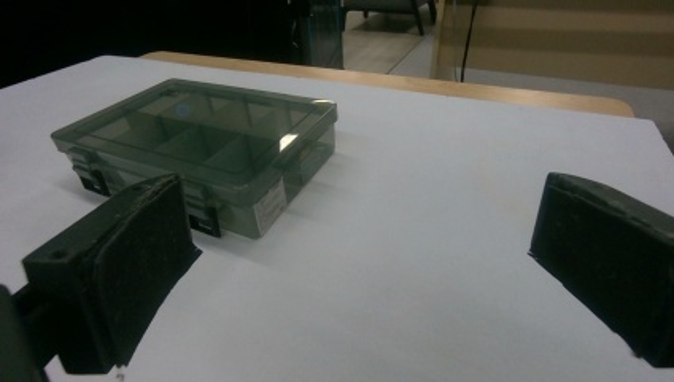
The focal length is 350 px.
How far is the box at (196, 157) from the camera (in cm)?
27.9
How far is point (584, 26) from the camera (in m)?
1.216
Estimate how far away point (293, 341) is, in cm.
17.7
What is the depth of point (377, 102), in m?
0.403
